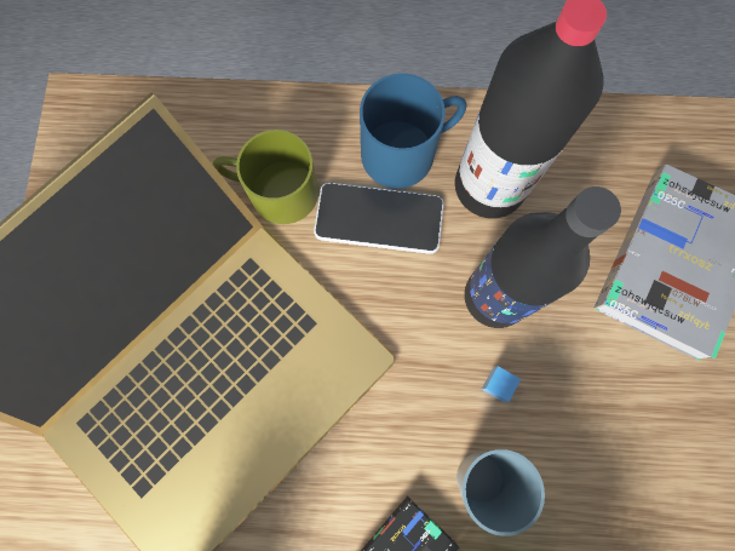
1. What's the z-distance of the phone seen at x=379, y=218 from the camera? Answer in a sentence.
In camera coordinates, the phone seen at x=379, y=218 has a depth of 68.2 centimeters.
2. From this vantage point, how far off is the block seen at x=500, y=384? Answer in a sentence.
From the lens, the block seen at x=500, y=384 is about 61.9 centimeters away.
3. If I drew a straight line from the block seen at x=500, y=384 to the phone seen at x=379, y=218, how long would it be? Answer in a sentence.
The distance separating the block seen at x=500, y=384 and the phone seen at x=379, y=218 is roughly 23.4 centimeters.
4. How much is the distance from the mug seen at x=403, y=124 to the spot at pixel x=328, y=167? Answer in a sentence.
Taking depth into account, the mug seen at x=403, y=124 and the spot at pixel x=328, y=167 are 10.9 centimeters apart.
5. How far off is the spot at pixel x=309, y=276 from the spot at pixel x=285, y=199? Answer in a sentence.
The spot at pixel x=285, y=199 and the spot at pixel x=309, y=276 are 9.9 centimeters apart.
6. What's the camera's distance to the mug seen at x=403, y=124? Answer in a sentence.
The distance from the camera to the mug seen at x=403, y=124 is 71.4 centimeters.
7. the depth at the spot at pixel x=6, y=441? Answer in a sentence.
Relative to the camera, the spot at pixel x=6, y=441 sits at a depth of 63.3 centimeters.
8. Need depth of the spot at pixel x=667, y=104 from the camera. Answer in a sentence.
The depth at the spot at pixel x=667, y=104 is 72.4 centimeters.
